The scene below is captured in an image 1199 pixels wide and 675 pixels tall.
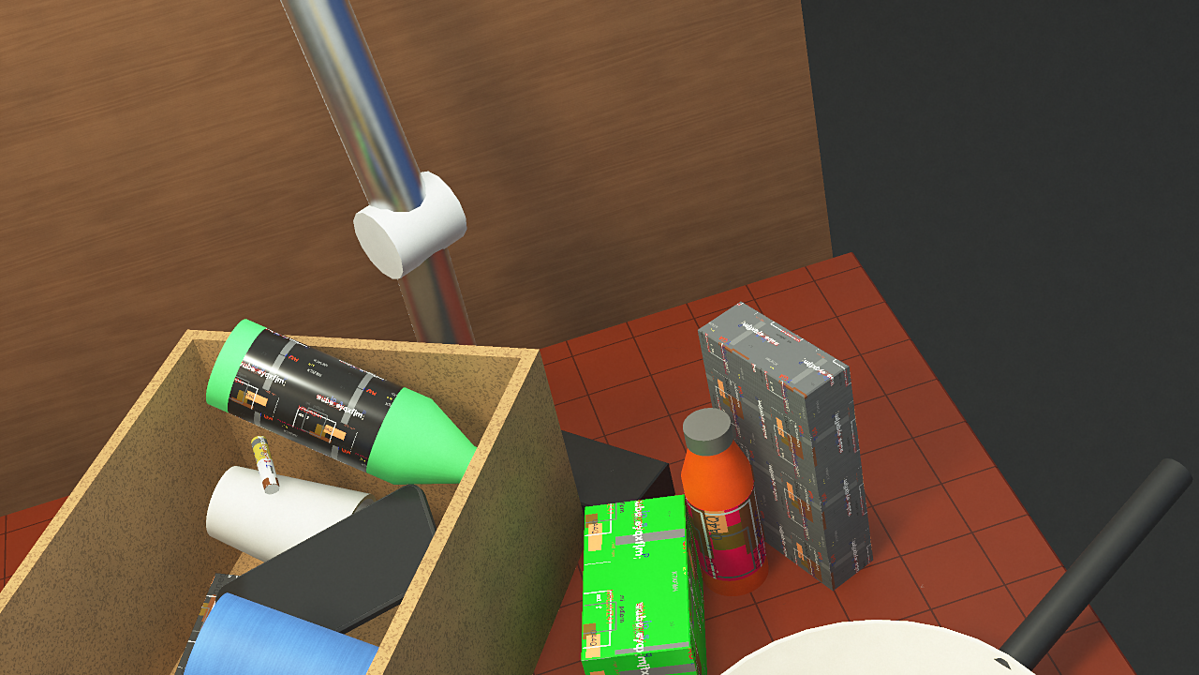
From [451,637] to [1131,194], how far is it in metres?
2.01

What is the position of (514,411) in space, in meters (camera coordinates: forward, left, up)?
(1.080, 0.052, -0.045)

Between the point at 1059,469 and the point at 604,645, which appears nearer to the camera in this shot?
the point at 604,645

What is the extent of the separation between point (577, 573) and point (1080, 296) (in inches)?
62.16

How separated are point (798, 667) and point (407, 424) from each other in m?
0.28

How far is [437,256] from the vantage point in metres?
1.24

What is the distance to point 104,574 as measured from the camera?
3.643 feet

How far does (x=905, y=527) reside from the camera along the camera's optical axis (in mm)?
1172

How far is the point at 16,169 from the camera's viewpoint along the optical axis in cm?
129.2

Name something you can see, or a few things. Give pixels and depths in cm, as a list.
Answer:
- phone (347,565): 109.8 cm
- bottle (722,505): 110.1 cm

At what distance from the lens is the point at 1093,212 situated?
2.73m

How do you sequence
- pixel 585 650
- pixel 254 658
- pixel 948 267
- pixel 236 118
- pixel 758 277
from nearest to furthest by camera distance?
1. pixel 254 658
2. pixel 585 650
3. pixel 236 118
4. pixel 758 277
5. pixel 948 267

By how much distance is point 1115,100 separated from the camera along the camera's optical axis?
9.683 feet

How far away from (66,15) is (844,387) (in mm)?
609

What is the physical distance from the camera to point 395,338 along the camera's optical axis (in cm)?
146.7

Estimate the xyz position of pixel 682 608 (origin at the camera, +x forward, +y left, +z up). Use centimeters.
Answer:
(104.4, -4.9, -16.2)

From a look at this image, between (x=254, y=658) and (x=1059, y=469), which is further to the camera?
(x=1059, y=469)

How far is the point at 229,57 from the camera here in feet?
4.21
